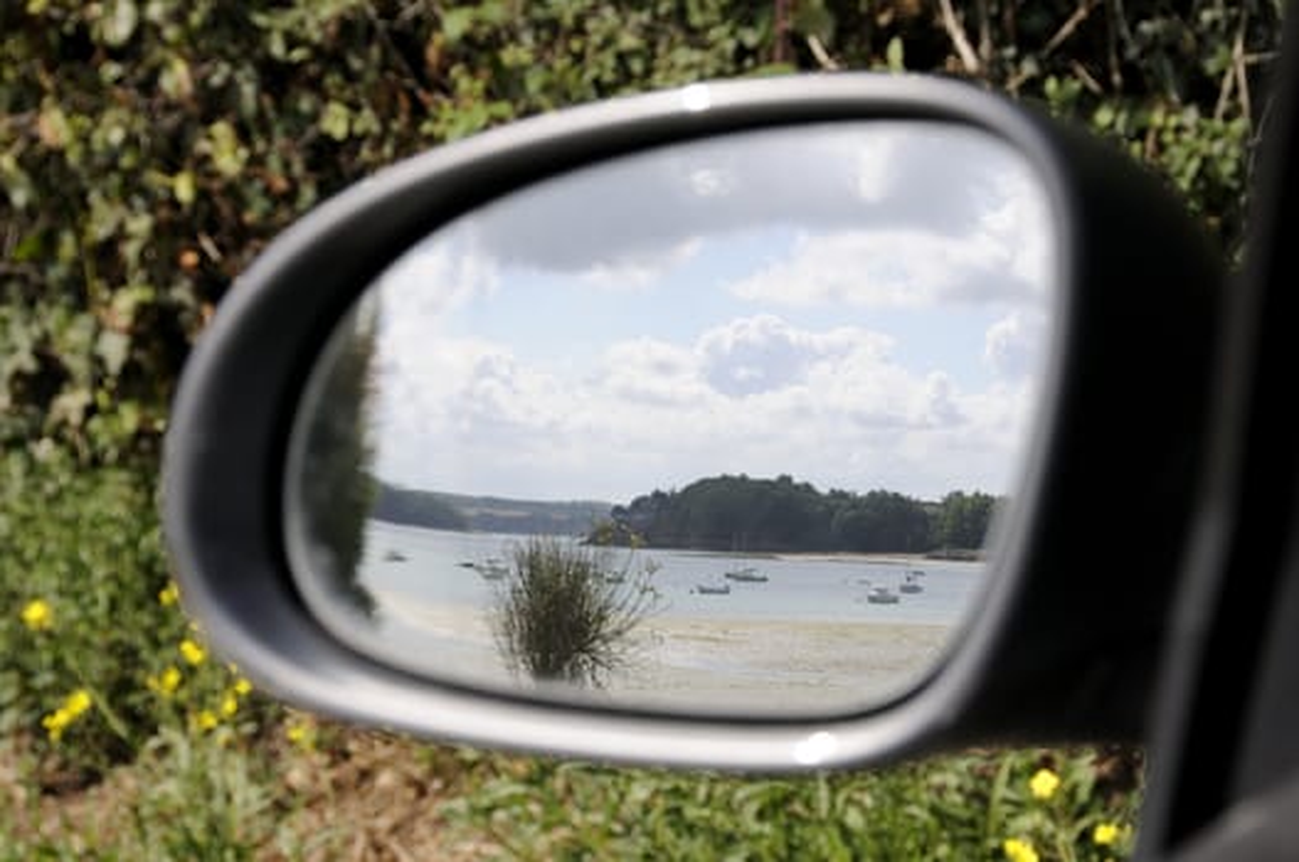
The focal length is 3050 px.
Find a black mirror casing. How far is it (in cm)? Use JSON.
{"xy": [1038, 557], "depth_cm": 63.6}
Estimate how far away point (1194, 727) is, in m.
0.588
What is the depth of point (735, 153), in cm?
77.4
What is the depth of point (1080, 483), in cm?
63.2
